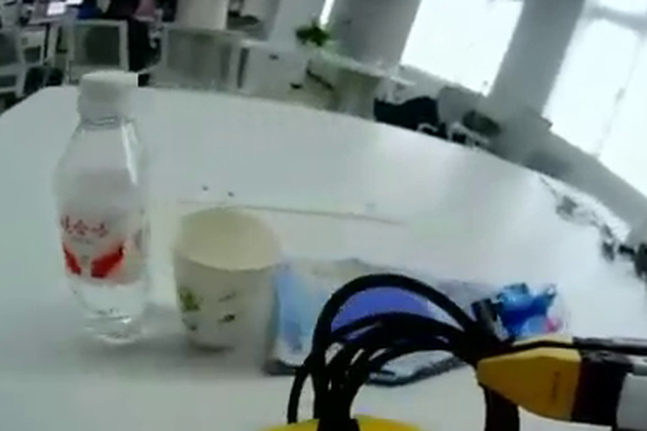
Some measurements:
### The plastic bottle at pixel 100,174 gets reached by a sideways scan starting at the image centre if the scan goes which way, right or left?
Left

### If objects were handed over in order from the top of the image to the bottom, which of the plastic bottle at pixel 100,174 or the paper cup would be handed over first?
The plastic bottle

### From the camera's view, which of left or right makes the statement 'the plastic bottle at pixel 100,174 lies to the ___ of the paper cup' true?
Left

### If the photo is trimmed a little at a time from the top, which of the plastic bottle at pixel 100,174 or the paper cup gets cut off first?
The plastic bottle

